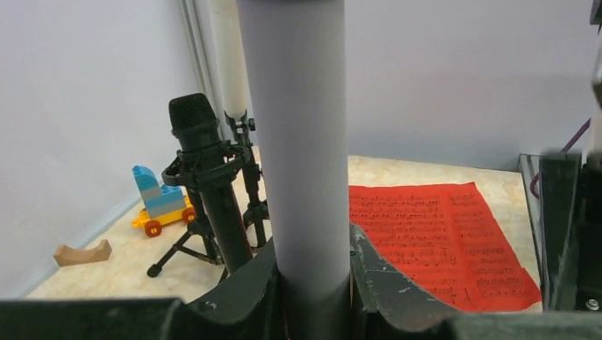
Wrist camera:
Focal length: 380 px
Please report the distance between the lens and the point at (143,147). About 32.1 in.
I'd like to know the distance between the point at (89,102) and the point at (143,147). Best guess: 5.9 in.
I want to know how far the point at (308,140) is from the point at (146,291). The distance is about 22.2 in.
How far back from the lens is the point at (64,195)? Looks like 26.1 in.
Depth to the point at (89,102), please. It's about 27.1 in away.
